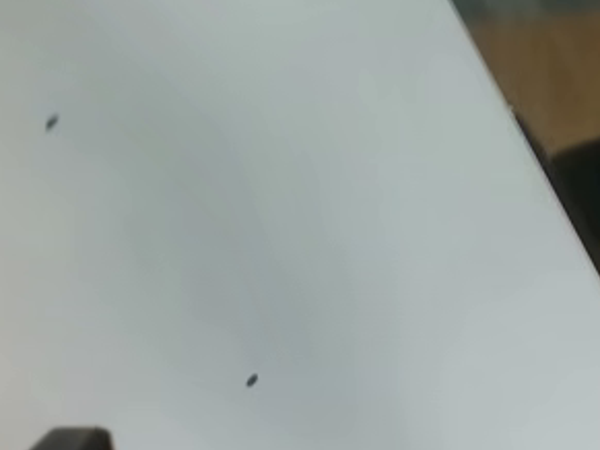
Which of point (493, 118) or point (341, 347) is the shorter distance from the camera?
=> point (341, 347)
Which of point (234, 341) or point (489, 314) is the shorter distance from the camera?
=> point (234, 341)
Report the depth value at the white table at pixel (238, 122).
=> 25.4 in
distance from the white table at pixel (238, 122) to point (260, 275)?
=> 3.4 in
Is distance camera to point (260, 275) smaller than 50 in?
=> yes
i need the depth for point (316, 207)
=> 26.0 in
